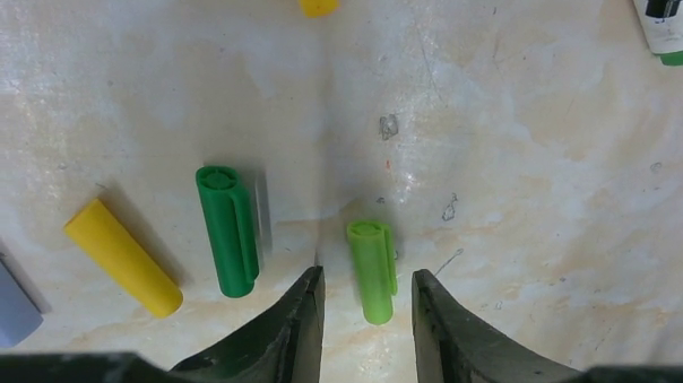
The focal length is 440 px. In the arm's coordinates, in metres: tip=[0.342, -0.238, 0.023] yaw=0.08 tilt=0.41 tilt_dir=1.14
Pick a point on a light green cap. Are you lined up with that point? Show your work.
Light green cap: at (370, 237)
Spot straight below the gripper: (370, 281)
Gap right in the image ~ 0.000 m
Gap up in the image ~ 0.019 m
Image right, in the arm's axes = (cos(yaw), sin(yaw)) = (cos(0.08), sin(0.08)) = (0.997, 0.080)
Image up, in the arm's axes = (-sin(yaw), cos(yaw)) = (-0.080, 0.997)
Move = gap right * image right + gap up * image up = 0.000 * (0.997, 0.080) + 0.019 * (-0.080, 0.997) = (-0.002, 0.019) m
Goal = tip + move = (0.342, -0.238) + (-0.002, 0.019) = (0.340, -0.219) m
Distance to move = sqrt((-0.002)**2 + 0.019**2) = 0.019 m
Lined up (within 0.02 m)? 0.019 < 0.02, so yes
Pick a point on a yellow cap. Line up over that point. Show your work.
Yellow cap: at (94, 228)
Spot straight below the gripper: (370, 281)
Gap right in the image ~ -0.077 m
Gap up in the image ~ 0.032 m
Image right, in the arm's axes = (cos(yaw), sin(yaw)) = (cos(0.08), sin(0.08)) = (0.997, 0.080)
Image up, in the arm's axes = (-sin(yaw), cos(yaw)) = (-0.080, 0.997)
Move = gap right * image right + gap up * image up = -0.077 * (0.997, 0.080) + 0.032 * (-0.080, 0.997) = (-0.079, 0.026) m
Goal = tip + move = (0.342, -0.238) + (-0.079, 0.026) = (0.263, -0.212) m
Distance to move = sqrt((-0.079)**2 + 0.026**2) = 0.083 m
Already lined up (within 0.02 m)? 0.083 >= 0.02, so no
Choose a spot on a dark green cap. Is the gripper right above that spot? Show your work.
Dark green cap: at (224, 196)
Spot straight below the gripper: (370, 281)
Gap right in the image ~ -0.041 m
Gap up in the image ~ 0.038 m
Image right, in the arm's axes = (cos(yaw), sin(yaw)) = (cos(0.08), sin(0.08)) = (0.997, 0.080)
Image up, in the arm's axes = (-sin(yaw), cos(yaw)) = (-0.080, 0.997)
Move = gap right * image right + gap up * image up = -0.041 * (0.997, 0.080) + 0.038 * (-0.080, 0.997) = (-0.044, 0.035) m
Goal = tip + move = (0.342, -0.238) + (-0.044, 0.035) = (0.298, -0.203) m
Distance to move = sqrt((-0.044)**2 + 0.035**2) = 0.056 m
Lined up (within 0.02 m)? 0.056 >= 0.02, so no
